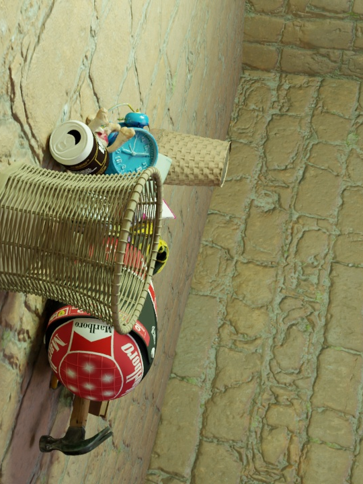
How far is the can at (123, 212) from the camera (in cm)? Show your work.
Edges: (113, 174), (130, 224)
Actual size parallel to the image plane ≈ 11.4 cm
Apparent size = √((130 − 113)² + (224 − 174)²) = 53 px
Focal length ≈ 620 px
Distance = focal length × actual size ÷ apparent size = 620 × 11.4 ÷ 53 = 133.4 cm
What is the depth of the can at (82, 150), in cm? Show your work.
Edges: (48, 145), (106, 145)
Actual size parallel to the image plane ≈ 9.4 cm
Apparent size = 106 − 48 = 58 px
Distance = focal length × actual size ÷ apparent size = 620 × 9.4 ÷ 58 = 100.5 cm
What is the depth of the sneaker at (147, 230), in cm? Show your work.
Edges: (164, 200), (153, 275)
Actual size parallel to the image plane ≈ 18.9 cm
Apparent size = √((164 − 153)² + (275 − 200)²) = 76 px
Distance = focal length × actual size ÷ apparent size = 620 × 18.9 ÷ 76 = 154.2 cm
